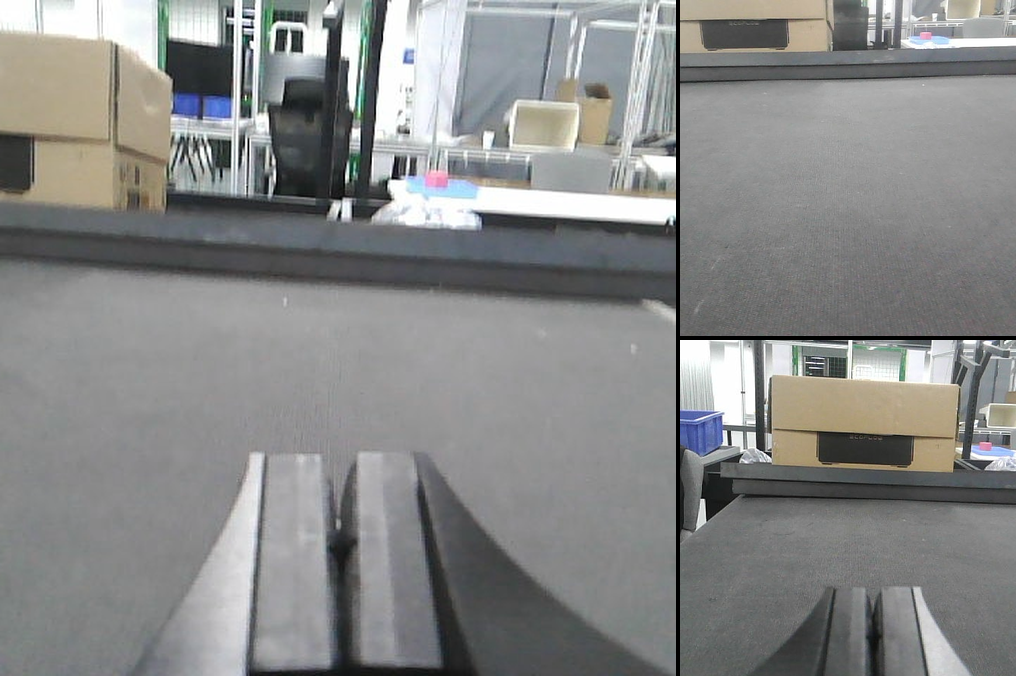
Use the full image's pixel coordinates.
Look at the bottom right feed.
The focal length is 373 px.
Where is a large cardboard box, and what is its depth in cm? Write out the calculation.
Pixel: (864, 424)
Endpoints: (769, 419), (956, 428)
Span in pixels = √((956 − 769)² + (428 − 419)²) = 187 px
Physical span ≈ 47.1 cm
Depth = focal length × physical span / span in pixels = 373 × 47.1 / 187 = 93.9 cm
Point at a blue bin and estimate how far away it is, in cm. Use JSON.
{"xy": [686, 427], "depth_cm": 147.6}
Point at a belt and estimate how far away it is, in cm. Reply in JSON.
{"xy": [936, 544], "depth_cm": 64.2}
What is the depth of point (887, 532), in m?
0.692
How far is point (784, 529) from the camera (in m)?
0.700
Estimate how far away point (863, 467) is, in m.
0.959
